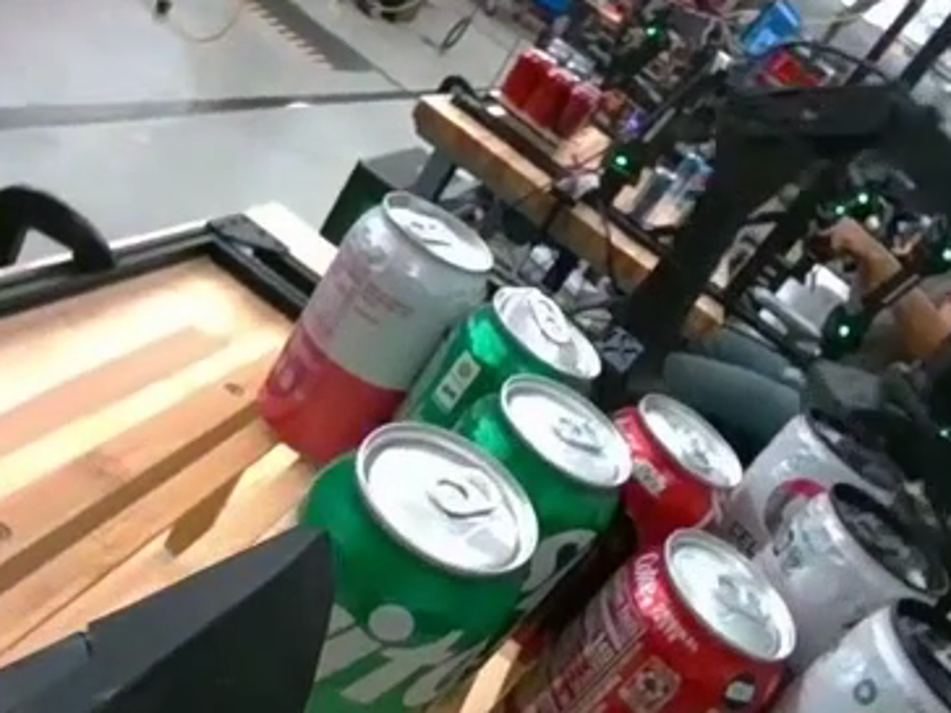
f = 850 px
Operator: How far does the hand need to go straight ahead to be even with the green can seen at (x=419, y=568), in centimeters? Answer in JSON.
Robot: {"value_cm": 8.8}
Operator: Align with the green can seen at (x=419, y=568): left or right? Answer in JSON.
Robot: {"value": "left"}
